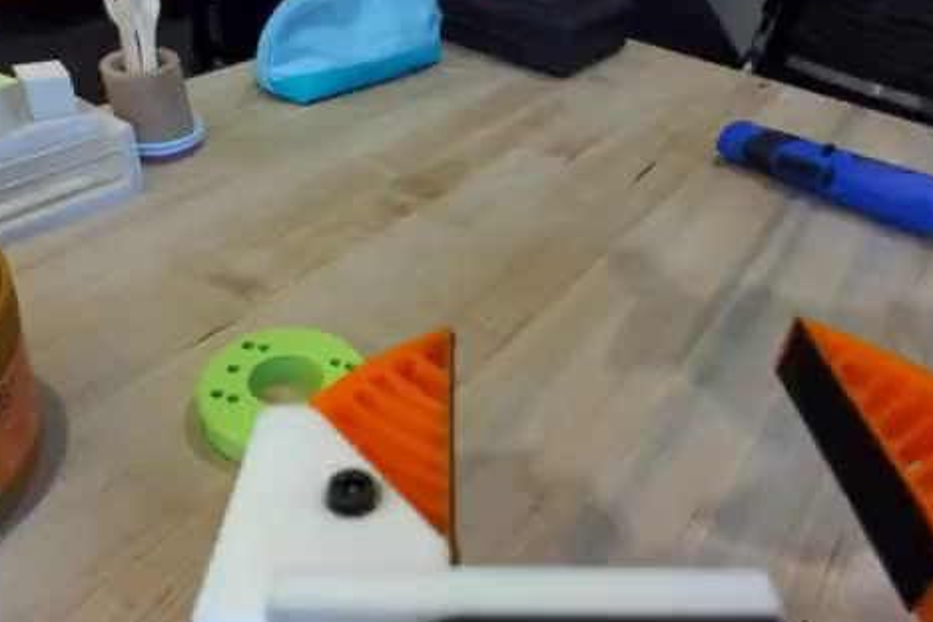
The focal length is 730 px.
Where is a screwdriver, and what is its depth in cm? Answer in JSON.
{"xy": [890, 192], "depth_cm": 57.9}
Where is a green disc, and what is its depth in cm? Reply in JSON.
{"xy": [282, 361], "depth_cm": 38.8}
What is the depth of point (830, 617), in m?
0.317
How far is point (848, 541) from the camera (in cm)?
34.9
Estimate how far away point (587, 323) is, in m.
0.462
